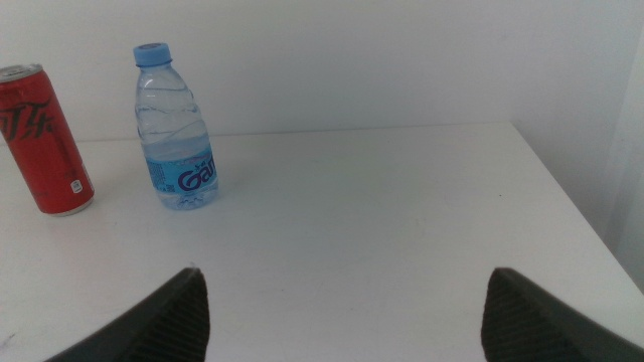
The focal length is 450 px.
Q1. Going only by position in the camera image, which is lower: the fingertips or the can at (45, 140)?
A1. the fingertips

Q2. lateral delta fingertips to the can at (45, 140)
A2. 27.7 centimeters to the left

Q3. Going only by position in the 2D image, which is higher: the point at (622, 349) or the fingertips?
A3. the fingertips

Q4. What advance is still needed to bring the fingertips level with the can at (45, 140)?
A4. 33.0 centimeters

